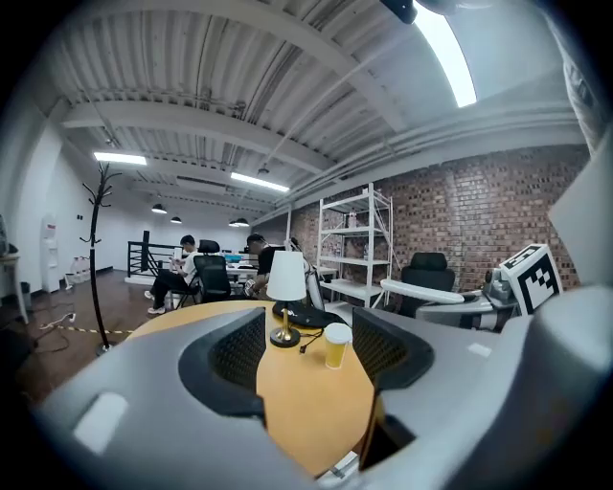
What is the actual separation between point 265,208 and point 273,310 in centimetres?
491.5

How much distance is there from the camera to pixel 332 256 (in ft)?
7.017

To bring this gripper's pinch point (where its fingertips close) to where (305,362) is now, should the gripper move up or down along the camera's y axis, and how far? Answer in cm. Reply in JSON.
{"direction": "down", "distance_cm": 35.7}

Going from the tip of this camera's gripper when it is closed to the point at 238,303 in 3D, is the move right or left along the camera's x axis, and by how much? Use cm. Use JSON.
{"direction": "left", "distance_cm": 46.4}

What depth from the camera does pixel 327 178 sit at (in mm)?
2659

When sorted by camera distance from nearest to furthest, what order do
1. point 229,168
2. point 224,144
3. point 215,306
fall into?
point 215,306 → point 224,144 → point 229,168

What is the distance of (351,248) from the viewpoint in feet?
8.309

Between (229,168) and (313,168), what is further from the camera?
(229,168)

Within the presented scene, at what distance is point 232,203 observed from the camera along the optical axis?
4560mm

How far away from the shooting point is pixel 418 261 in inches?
46.14

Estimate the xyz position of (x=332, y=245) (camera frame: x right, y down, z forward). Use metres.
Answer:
(0.381, 0.065, 2.211)

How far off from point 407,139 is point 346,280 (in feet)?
7.622

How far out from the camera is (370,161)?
1979 mm

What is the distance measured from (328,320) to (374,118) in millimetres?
2351

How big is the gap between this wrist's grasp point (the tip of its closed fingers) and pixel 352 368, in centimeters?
46.5

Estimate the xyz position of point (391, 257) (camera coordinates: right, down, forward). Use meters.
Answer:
(1.169, 0.235, 1.862)

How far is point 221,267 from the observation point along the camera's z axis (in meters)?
1.738

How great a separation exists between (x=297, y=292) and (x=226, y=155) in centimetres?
322.9

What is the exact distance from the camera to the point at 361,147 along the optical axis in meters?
2.170

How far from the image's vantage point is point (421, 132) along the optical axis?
113.9 cm

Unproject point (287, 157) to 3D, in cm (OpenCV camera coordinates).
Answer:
(-32.9, -135.4, 211.9)

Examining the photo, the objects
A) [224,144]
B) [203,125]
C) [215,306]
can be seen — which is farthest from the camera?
[224,144]

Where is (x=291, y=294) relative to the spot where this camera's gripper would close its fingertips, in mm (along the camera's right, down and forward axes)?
(-66, 132, 374)

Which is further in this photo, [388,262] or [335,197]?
[335,197]

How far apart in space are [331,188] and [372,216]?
172.2cm

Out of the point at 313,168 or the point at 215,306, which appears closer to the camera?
the point at 215,306

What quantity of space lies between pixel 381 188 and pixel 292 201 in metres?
2.848
